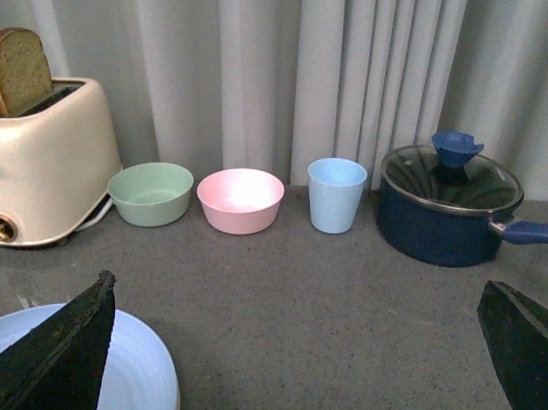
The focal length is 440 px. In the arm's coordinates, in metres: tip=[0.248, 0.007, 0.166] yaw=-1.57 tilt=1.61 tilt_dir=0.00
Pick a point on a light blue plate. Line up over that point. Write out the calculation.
Light blue plate: pixel (142, 384)
Going straight down, the gripper lands: below the picture
Error right in the picture: about -0.111 m
Error up in the picture: about 0.171 m
Picture right, in the arm's axes = (cos(yaw), sin(yaw)) = (cos(-1.57), sin(-1.57)) = (0.001, -1.000)
Picture up, in the arm's axes = (-sin(yaw), cos(yaw)) = (1.000, 0.001)
Move = error right * picture right + error up * picture up = -0.111 * (0.001, -1.000) + 0.171 * (1.000, 0.001) = (0.171, 0.111) m
New position = tip + move = (0.248, 0.007) + (0.171, 0.111) = (0.419, 0.118) m
Length of the move = sqrt(0.171^2 + 0.111^2) = 0.204 m
Lined up before moving (within 0.02 m)? 0.204 >= 0.02, so no
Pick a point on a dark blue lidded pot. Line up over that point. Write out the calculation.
Dark blue lidded pot: pixel (447, 207)
Going straight down, the gripper lands: below the picture
Error right in the picture: about 0.196 m
Error up in the picture: about 0.343 m
Picture right, in the arm's axes = (cos(yaw), sin(yaw)) = (cos(-1.57), sin(-1.57)) = (0.001, -1.000)
Picture up, in the arm's axes = (-sin(yaw), cos(yaw)) = (1.000, 0.001)
Move = error right * picture right + error up * picture up = 0.196 * (0.001, -1.000) + 0.343 * (1.000, 0.001) = (0.343, -0.196) m
New position = tip + move = (0.248, 0.007) + (0.343, -0.196) = (0.591, -0.189) m
Length of the move = sqrt(0.343^2 + (-0.196)^2) = 0.395 m
Lined up before moving (within 0.02 m)? 0.395 >= 0.02, so no
